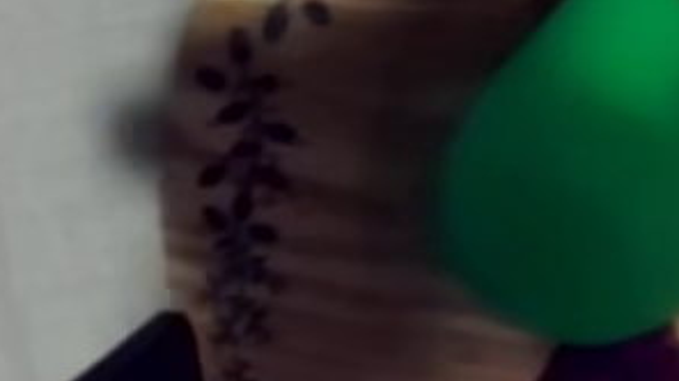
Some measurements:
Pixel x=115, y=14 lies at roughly 21.0 centimeters from the camera.
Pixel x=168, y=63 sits 21.2 centimeters from the camera.
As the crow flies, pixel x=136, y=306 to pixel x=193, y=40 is 7.3 centimeters.
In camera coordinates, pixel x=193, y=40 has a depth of 20.1 centimeters.
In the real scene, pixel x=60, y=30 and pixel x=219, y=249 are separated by 6.6 centimeters, point to point.
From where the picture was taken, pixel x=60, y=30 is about 21.2 centimeters away.
